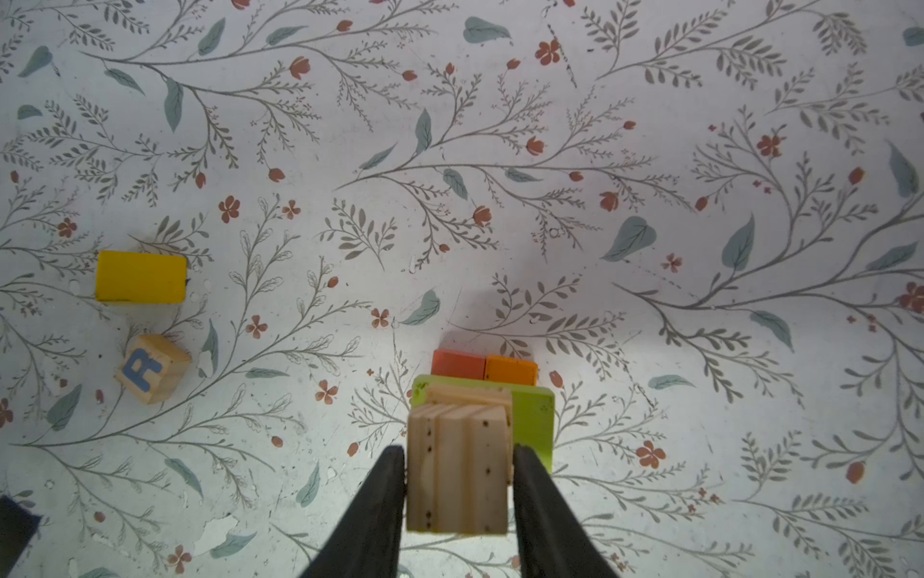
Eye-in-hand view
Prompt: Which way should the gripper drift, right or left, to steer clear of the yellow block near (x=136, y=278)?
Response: right

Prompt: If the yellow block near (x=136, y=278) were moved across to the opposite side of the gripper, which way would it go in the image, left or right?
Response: right

